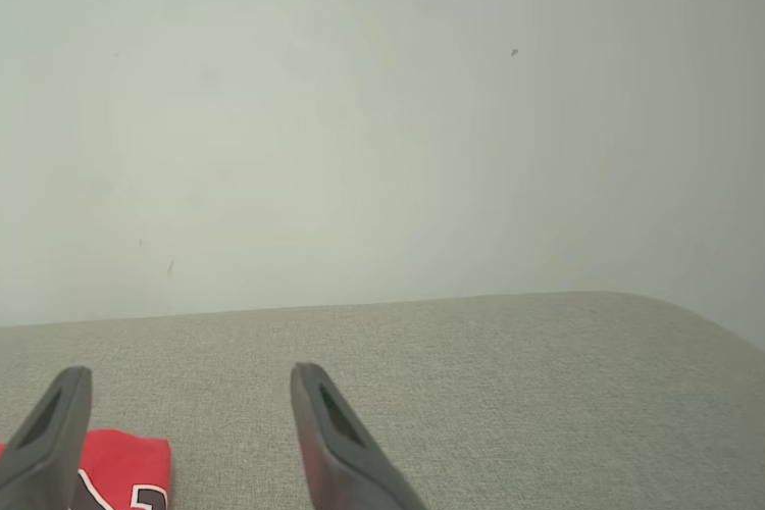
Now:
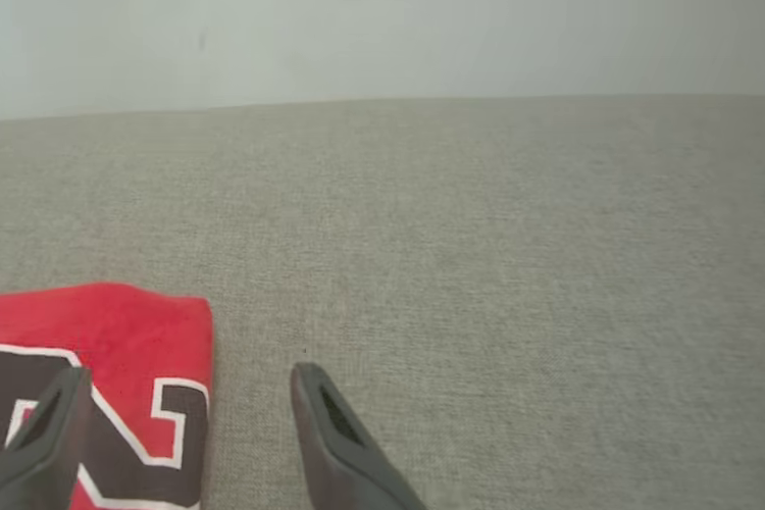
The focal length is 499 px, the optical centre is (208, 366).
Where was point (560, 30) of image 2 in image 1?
[421, 255]
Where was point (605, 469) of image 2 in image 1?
out of view
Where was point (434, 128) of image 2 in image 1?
[325, 327]
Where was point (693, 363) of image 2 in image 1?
[475, 466]
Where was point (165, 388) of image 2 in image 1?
[140, 490]
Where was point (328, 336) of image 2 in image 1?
[247, 462]
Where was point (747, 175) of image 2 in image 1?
[528, 348]
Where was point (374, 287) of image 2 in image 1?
[278, 431]
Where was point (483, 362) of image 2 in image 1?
hidden
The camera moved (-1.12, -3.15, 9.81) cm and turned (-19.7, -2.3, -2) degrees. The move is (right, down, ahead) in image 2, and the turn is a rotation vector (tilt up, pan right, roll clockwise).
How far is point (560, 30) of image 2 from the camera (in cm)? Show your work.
Match in image 1: (421, 255)
Lens distortion: too large to triangulate
Estimated depth ≈ 39.7 cm
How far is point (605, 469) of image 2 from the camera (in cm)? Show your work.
Match in image 1: out of view, so can't triangulate
Estimated depth ≈ 14.3 cm
